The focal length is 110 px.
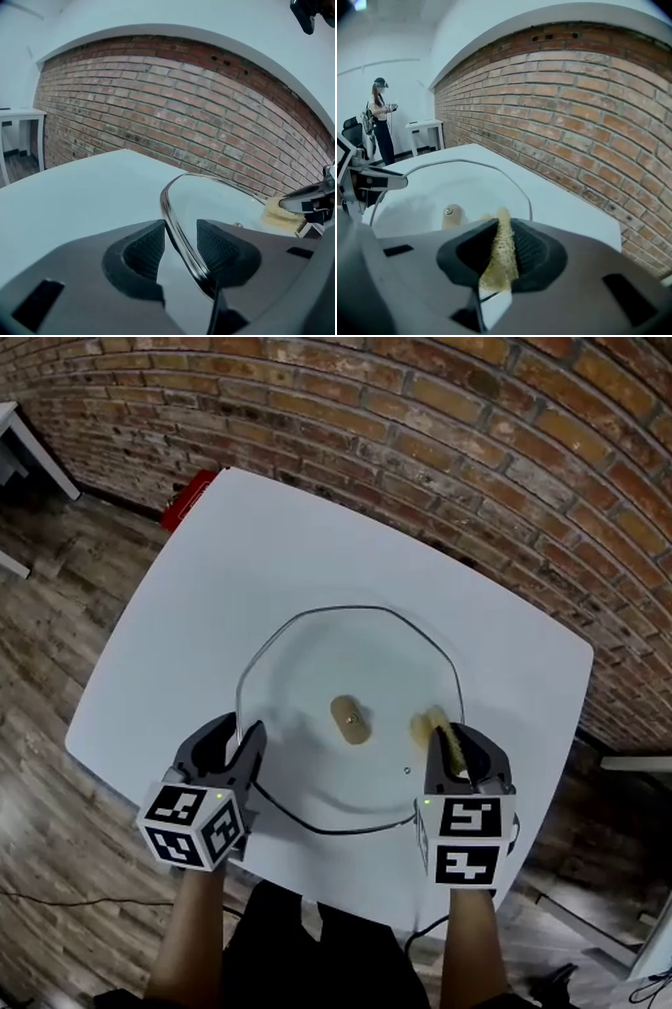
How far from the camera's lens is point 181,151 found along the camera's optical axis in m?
0.566

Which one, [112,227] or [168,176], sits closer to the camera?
[112,227]

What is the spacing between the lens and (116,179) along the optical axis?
252 millimetres

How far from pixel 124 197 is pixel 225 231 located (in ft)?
0.629

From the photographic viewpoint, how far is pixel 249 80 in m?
0.384

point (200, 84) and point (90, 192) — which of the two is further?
point (200, 84)

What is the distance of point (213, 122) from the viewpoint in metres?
0.494

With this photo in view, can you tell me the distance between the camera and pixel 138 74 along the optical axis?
504mm

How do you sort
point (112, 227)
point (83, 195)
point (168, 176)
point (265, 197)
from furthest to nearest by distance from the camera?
point (265, 197)
point (168, 176)
point (83, 195)
point (112, 227)

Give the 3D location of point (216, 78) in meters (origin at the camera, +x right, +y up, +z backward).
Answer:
(0.246, 0.471, -0.426)

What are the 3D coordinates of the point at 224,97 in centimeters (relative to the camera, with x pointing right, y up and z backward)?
(28.3, 36.2, -44.8)

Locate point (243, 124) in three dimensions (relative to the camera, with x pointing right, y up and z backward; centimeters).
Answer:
(39.3, 22.8, -45.9)

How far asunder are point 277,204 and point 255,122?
1.604 ft

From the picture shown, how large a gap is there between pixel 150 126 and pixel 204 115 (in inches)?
11.61

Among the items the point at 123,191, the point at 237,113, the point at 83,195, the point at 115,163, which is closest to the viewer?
the point at 83,195

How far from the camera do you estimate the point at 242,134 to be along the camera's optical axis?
18.62 inches

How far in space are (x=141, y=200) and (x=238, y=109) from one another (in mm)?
605

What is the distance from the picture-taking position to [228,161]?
20.65 inches

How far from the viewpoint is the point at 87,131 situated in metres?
0.668

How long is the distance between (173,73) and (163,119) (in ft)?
0.873

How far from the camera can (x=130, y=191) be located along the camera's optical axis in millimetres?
229

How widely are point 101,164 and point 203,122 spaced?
484 millimetres

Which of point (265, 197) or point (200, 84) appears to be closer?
point (200, 84)
